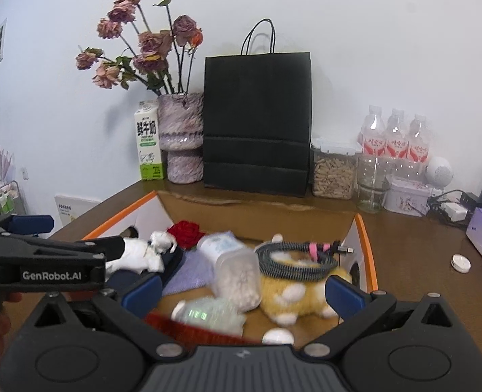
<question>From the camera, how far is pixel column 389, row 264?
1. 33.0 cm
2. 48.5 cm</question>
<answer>1.</answer>
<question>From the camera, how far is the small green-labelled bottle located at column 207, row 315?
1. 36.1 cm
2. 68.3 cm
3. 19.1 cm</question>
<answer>3.</answer>
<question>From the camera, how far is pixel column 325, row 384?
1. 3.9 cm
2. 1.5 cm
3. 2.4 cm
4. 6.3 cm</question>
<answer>1.</answer>
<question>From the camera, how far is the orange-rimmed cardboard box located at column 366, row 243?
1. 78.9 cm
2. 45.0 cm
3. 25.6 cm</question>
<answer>3.</answer>
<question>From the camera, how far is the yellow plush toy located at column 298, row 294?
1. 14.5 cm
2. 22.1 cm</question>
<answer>2.</answer>
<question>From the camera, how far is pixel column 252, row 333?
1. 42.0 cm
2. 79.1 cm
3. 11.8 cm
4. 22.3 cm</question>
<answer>4.</answer>
